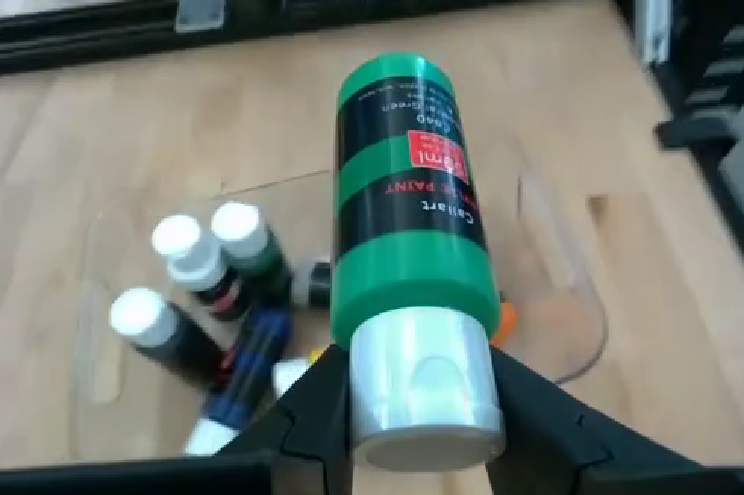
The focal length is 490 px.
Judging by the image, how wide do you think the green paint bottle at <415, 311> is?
3.1 centimeters

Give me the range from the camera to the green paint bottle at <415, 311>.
8.8 centimeters

